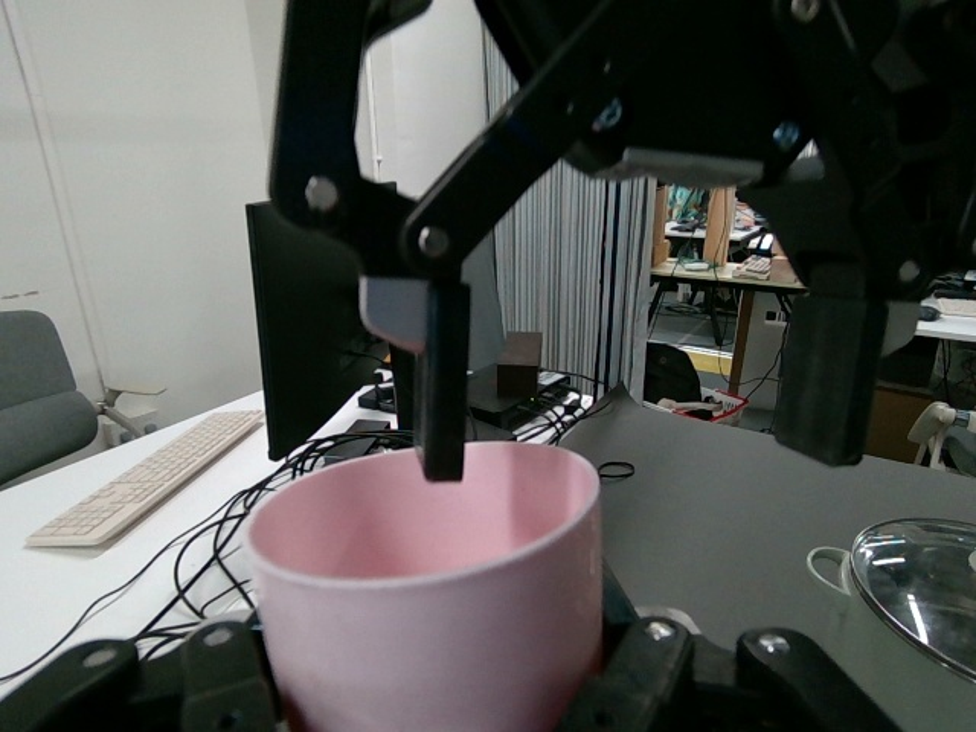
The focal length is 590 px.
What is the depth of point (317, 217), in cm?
11.1
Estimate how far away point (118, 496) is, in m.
0.93
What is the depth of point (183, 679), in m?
0.10
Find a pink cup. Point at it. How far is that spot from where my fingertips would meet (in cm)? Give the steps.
Where the fingertips would meet: at (456, 595), depth ≈ 16.4 cm
Pink cup: at (424, 606), depth ≈ 8.8 cm
Forward = object depth - fingertip depth = 8.8 - 16.4 = -7.6 cm
Right of the fingertips ≈ 0.0 cm
Down from the fingertips ≈ -2.7 cm
Total distance = sqrt(forward^2 + right^2 + down^2) = sqrt((-7.6)^2 + 0.0^2 + (-2.7)^2) = 8.1 cm
